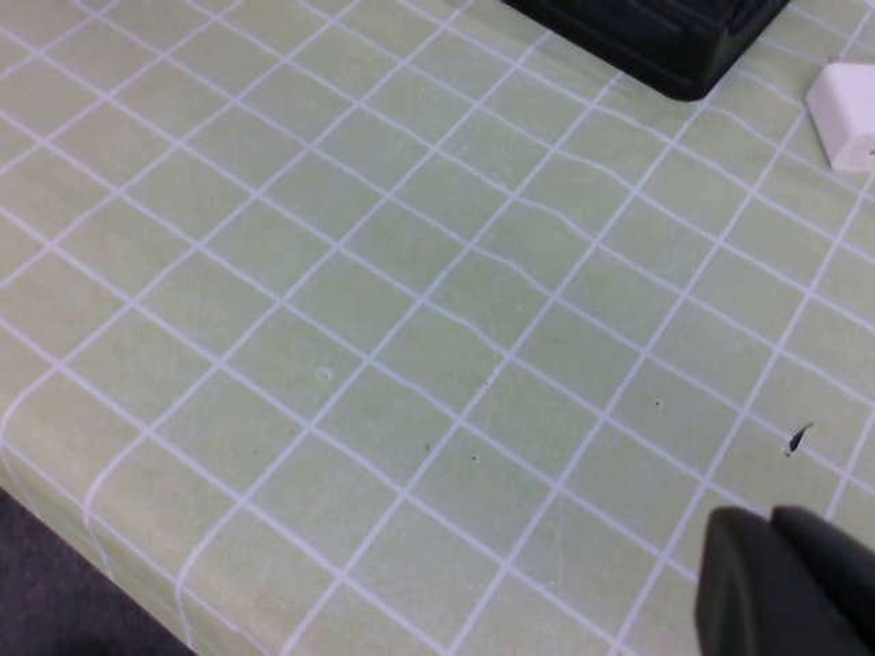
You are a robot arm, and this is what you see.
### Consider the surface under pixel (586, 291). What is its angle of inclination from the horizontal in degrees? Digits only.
0

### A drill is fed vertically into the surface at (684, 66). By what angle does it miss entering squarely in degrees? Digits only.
79

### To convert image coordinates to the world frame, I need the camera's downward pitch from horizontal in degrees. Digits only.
57

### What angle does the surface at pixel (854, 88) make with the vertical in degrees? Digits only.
85

